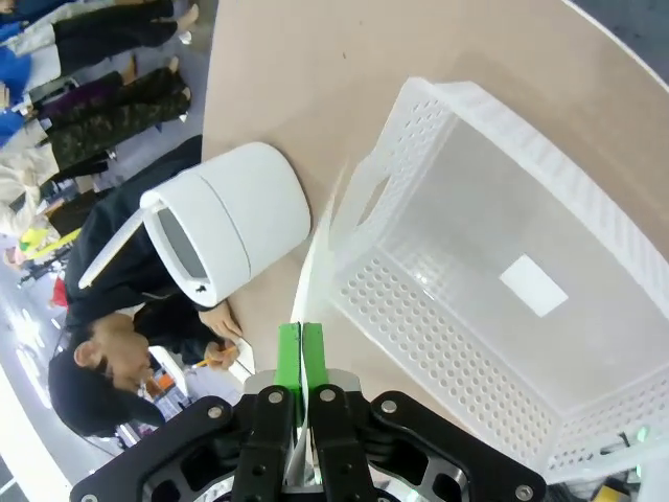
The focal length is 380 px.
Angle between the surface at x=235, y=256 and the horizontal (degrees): 89
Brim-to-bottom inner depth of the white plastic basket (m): 0.073
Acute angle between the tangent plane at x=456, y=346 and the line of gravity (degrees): 6
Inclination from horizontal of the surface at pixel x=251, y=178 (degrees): 89
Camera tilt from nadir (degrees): 54
